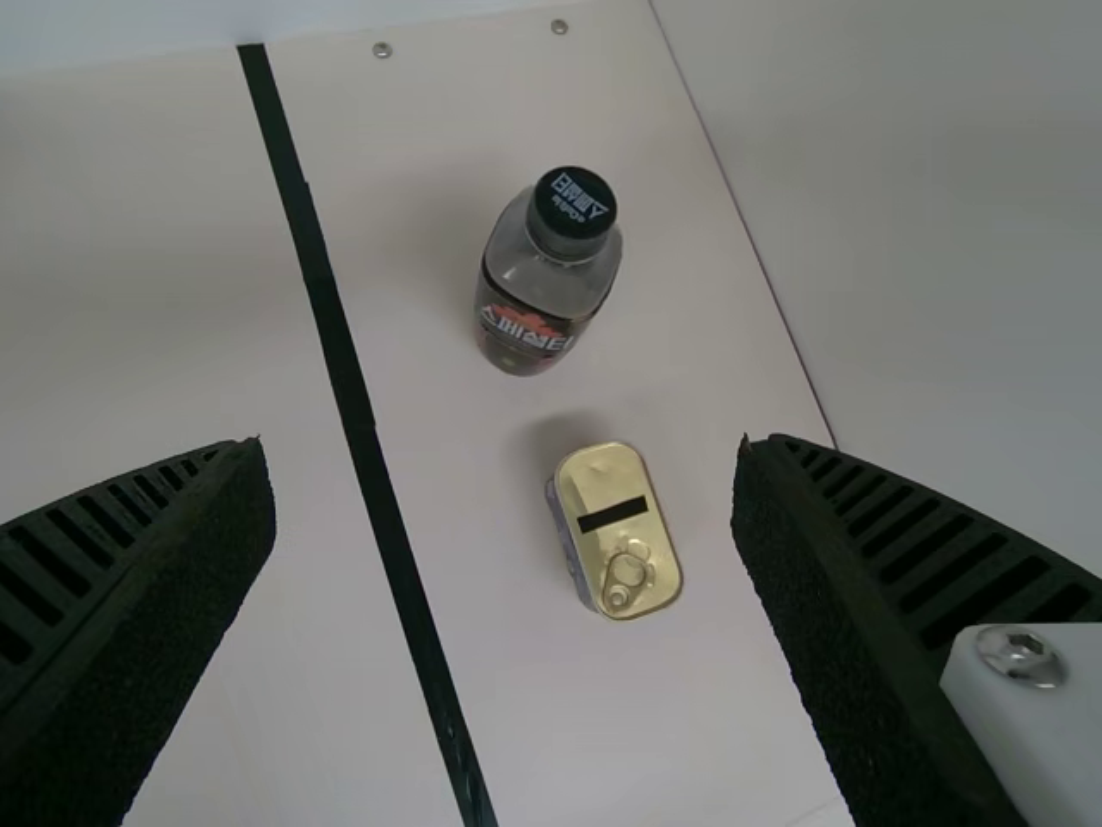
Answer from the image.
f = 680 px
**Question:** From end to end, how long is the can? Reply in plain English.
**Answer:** Roughly 9.9 cm.

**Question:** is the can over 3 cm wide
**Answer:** yes

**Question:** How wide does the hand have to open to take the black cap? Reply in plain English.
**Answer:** roughly 3.7 cm

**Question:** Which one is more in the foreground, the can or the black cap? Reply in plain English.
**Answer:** The black cap.

